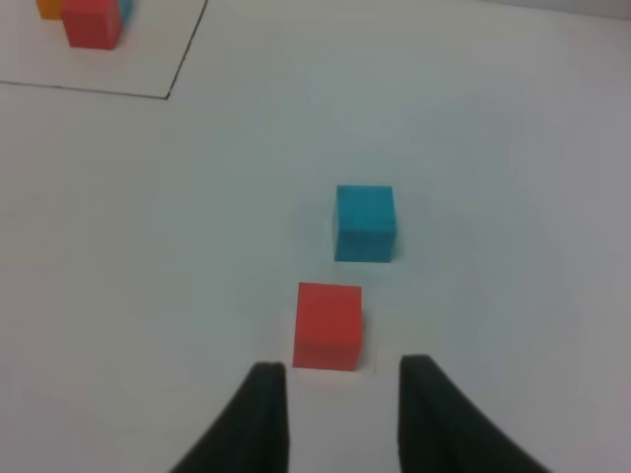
[request] Distance from the end of the fingers to the cyan-blue cube @ 367,217, please. No need to be exact. Tell me briefly.
[reply] The Euclidean distance from the gripper fingertips to the cyan-blue cube @ 367,217 is 0.30 m.
[request] gripper pushed 0.1 m where it points... still short of the red cube @ 327,344? (Y/N)
[reply] Y
